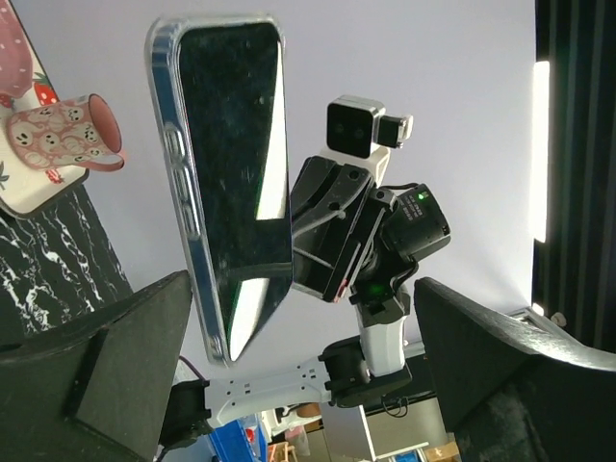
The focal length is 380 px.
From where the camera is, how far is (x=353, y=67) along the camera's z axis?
74.2cm

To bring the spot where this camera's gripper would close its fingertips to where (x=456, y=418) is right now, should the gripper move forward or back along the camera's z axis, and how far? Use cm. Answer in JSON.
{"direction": "back", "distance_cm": 4.2}

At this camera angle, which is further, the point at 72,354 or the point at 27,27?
the point at 27,27

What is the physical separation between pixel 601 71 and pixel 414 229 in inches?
87.02

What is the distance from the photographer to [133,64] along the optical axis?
0.693m

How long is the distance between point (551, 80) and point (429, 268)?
1951 mm

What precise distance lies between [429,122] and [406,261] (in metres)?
0.529

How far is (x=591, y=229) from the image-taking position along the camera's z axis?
7.122 ft

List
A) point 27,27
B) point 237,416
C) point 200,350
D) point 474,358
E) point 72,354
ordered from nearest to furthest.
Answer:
point 72,354, point 474,358, point 237,416, point 27,27, point 200,350

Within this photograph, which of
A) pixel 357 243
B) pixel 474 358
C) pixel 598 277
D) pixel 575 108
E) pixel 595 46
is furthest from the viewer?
pixel 598 277

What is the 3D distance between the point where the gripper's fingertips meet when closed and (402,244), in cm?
21.5

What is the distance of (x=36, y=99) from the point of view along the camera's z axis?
595 millimetres

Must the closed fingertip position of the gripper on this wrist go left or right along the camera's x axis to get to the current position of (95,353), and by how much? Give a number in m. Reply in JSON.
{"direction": "left", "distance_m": 0.043}

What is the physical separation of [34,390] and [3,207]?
0.512 metres

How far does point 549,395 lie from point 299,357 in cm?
94.8

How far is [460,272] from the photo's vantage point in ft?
3.086

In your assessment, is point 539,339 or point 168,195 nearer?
point 539,339

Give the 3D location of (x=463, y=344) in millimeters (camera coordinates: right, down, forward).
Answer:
(43, 30, 104)

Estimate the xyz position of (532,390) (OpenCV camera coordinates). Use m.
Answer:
(0.044, 0.031, 0.073)

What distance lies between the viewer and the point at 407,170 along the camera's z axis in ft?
2.719

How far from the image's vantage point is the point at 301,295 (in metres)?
0.905

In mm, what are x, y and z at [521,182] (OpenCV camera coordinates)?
(495, -122, 870)

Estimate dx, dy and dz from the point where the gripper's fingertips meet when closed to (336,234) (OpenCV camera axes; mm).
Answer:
(22, -19, 125)

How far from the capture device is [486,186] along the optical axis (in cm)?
86.4

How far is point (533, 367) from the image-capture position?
7.3cm

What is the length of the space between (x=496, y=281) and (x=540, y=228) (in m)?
2.008
